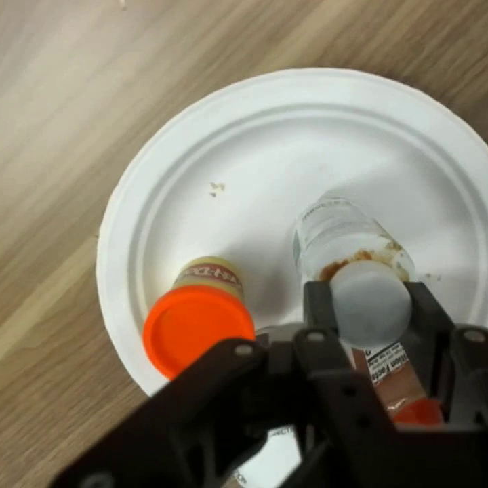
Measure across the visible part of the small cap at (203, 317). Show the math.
Physical span ≈ 4.9 cm
Edges: (144, 347), (240, 300)
Span in the image = √((240 - 144)² + (347 - 300)²) = 107 px
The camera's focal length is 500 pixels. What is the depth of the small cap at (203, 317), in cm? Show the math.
Depth = focal length × physical span / span in the image = 500 × 4.9 / 107 = 22.9 cm
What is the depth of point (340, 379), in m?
0.10
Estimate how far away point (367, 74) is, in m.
0.24
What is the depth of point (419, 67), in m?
0.24
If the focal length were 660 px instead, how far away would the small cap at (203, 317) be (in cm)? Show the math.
Depth = focal length × physical span / span in the image = 660 × 4.9 / 107 = 30.2 cm
